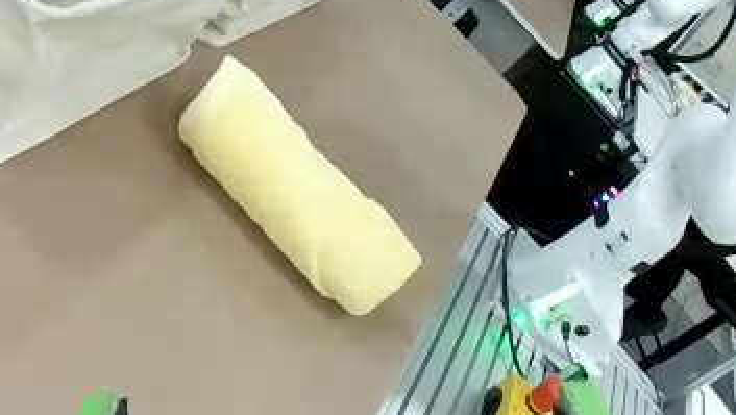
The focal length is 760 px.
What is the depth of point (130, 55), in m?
0.535
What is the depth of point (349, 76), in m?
0.845
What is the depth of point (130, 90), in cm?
58.6
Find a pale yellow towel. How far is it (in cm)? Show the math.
Position in the image: (336, 232)
Opposite edges: (201, 92), (392, 293)
Size in the image = √((392 - 201)² + (293 - 92)²) = 277 px
Actual size ≈ 20.7 cm
Distance = focal length · actual size / size in the image = 760 · 20.7 / 277 = 56.8 cm
